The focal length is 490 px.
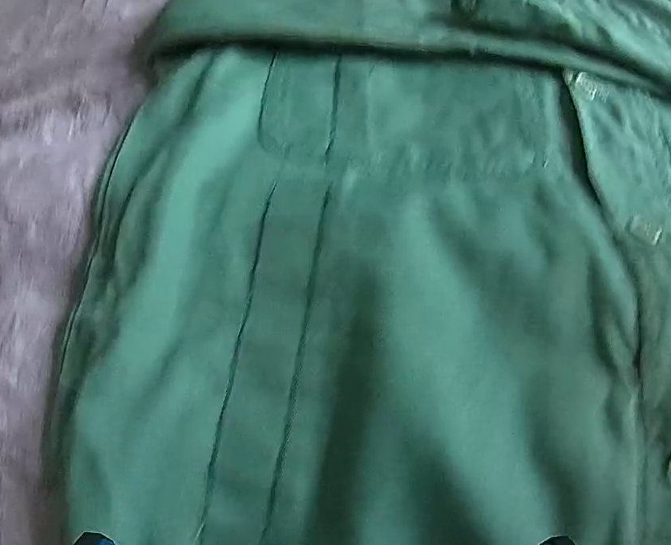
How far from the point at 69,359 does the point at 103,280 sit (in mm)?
33

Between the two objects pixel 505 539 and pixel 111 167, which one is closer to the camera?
pixel 505 539

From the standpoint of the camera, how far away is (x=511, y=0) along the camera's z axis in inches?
10.37

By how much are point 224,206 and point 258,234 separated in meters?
0.020

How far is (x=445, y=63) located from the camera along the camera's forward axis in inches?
9.47

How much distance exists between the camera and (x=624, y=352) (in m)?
0.157

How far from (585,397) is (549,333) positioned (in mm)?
26

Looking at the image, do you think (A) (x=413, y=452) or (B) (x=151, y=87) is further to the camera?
(B) (x=151, y=87)

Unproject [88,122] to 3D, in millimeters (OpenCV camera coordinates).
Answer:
(-120, -82, 221)

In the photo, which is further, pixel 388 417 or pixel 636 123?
pixel 636 123

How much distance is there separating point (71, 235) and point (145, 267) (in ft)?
0.142

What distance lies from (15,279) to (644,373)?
0.252m

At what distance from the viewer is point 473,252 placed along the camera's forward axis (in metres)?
0.180

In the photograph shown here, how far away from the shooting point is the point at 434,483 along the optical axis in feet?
0.455

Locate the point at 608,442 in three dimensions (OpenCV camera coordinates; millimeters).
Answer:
(92, 52, 141)

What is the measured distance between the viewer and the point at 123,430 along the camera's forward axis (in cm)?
15.5

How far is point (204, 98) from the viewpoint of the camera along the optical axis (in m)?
0.223

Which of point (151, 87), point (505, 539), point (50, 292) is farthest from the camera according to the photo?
point (151, 87)

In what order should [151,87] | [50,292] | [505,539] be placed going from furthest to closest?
[151,87]
[50,292]
[505,539]

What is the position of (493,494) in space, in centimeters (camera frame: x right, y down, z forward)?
(4.9, 6.5, 13.5)

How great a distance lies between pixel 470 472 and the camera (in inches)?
5.47

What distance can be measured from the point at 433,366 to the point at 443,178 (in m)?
0.081

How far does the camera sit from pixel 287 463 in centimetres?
14.8
